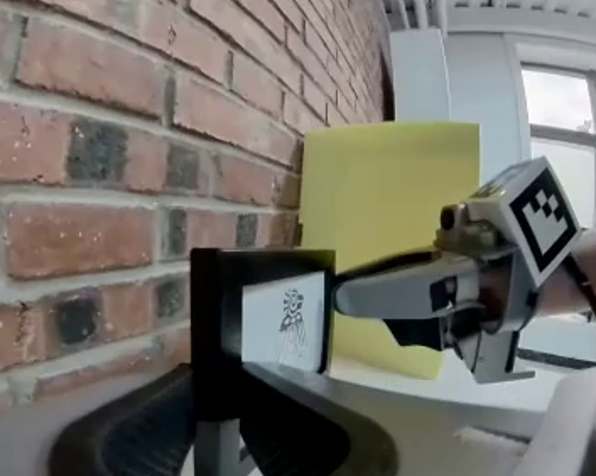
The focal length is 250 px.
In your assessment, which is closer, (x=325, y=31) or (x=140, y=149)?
(x=140, y=149)

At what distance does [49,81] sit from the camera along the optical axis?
89mm

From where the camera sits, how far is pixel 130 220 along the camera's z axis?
0.514 feet

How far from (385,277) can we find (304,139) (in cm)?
28.2

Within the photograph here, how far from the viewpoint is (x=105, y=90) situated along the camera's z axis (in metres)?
0.12

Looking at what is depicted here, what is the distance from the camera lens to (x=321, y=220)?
1.271 feet

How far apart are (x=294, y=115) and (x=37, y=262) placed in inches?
14.75

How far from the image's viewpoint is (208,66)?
0.678 ft

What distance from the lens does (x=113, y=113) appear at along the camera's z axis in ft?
0.43

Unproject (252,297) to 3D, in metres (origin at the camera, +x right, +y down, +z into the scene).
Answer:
(-0.018, 0.025, 0.104)

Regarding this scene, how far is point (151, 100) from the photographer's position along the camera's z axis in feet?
0.52

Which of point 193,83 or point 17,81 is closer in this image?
point 17,81

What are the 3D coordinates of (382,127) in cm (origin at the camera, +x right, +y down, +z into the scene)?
(11.6, -14.4, 33.6)

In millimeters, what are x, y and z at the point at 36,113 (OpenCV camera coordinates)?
(-140, -75, 86)

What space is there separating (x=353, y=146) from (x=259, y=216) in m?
0.17

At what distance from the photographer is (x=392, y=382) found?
31.6 cm

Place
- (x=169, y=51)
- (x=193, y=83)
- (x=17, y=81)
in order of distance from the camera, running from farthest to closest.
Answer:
1. (x=193, y=83)
2. (x=169, y=51)
3. (x=17, y=81)

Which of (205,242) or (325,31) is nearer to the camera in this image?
(205,242)

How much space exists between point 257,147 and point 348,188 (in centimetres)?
14.2

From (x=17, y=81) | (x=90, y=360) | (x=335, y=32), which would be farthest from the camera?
(x=335, y=32)

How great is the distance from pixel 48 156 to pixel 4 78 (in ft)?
0.18

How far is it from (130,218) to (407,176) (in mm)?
319

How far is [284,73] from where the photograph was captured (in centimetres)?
33.9
